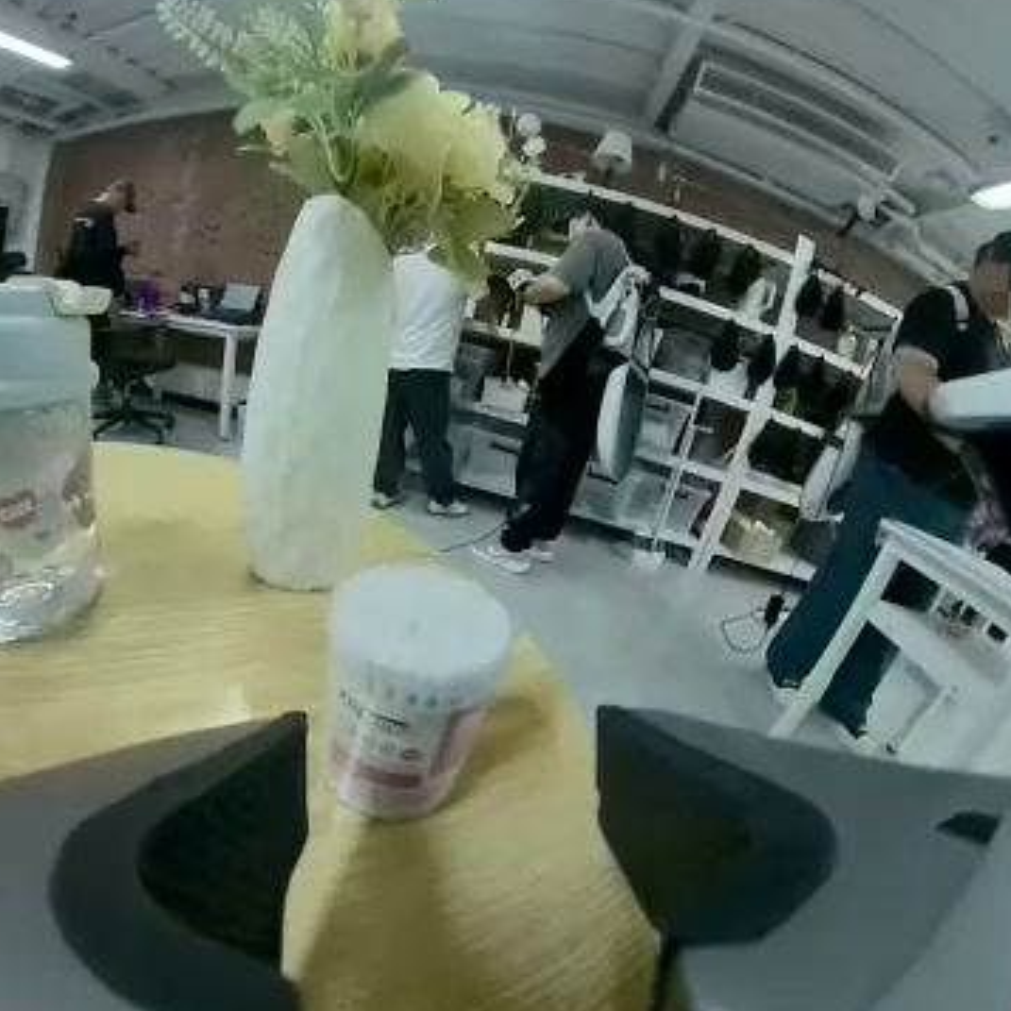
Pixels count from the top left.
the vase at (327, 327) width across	6.6cm
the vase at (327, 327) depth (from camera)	17.5cm
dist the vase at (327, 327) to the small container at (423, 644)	14.1cm
